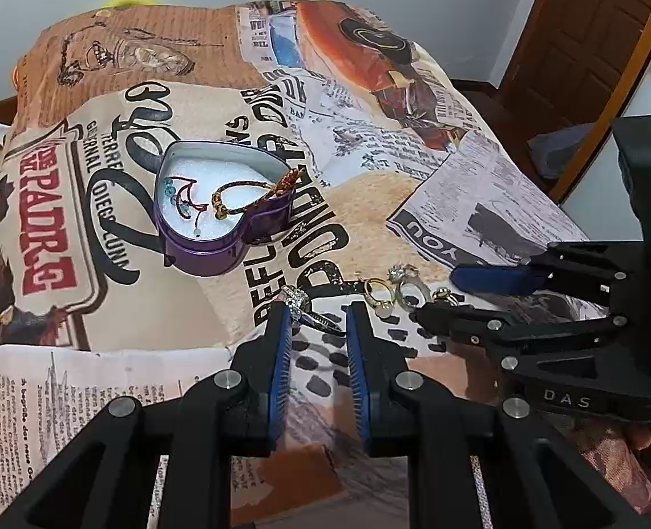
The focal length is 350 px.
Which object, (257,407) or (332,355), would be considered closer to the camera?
(257,407)

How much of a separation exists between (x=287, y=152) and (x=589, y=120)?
1.865m

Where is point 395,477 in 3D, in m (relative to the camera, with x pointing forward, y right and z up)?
(0.119, 0.027, -0.085)

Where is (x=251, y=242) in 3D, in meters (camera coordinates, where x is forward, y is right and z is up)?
(0.238, -0.051, 0.015)

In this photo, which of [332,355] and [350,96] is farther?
[350,96]

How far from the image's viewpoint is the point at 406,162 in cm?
30.8

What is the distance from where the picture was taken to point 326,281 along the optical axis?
19.1cm

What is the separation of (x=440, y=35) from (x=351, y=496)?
6.458 ft

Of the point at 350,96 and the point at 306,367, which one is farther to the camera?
the point at 350,96

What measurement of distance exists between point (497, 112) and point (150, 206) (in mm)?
2112

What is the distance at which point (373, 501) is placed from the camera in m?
0.110

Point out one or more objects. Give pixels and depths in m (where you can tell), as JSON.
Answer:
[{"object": "heart tin", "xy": [220, 223], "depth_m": 0.209}, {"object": "silver ring", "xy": [306, 309]}]

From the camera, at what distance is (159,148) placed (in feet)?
0.835

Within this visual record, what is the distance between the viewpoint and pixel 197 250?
0.195 meters

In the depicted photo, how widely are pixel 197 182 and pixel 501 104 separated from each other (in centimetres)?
222.9

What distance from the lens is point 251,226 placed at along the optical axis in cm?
22.5

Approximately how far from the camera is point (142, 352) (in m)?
0.163

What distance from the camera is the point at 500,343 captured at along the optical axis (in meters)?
0.136
